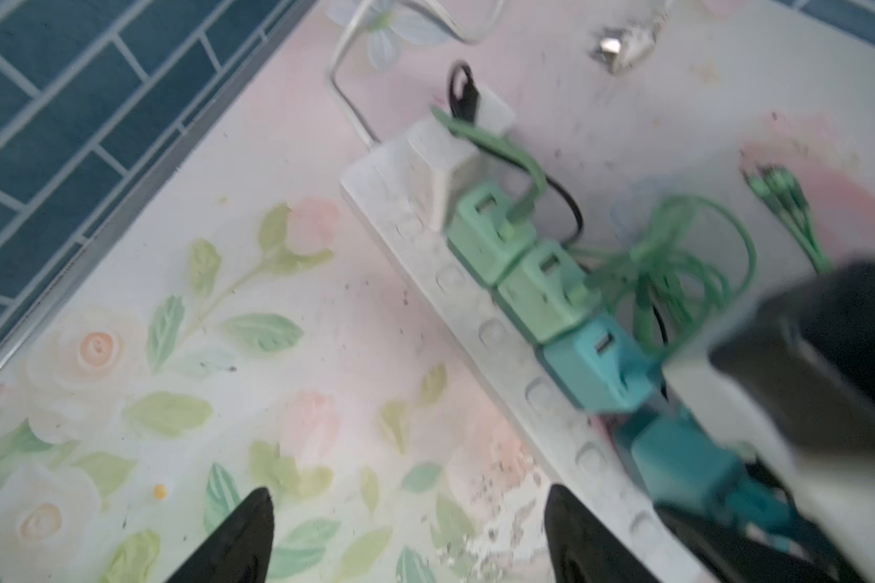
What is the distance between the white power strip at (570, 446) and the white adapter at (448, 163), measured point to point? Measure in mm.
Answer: About 163 millimetres.
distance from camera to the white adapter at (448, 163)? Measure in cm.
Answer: About 18.3 centimetres.
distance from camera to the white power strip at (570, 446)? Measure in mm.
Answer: About 201 millimetres.
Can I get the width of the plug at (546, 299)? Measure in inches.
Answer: About 1.8 inches.
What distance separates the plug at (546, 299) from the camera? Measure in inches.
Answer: About 6.9 inches.
